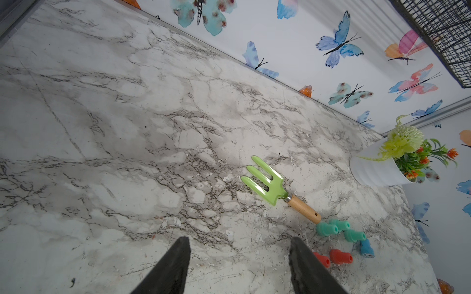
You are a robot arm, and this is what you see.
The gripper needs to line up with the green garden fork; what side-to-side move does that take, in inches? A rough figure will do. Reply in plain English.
Best guess: 3 inches to the right.
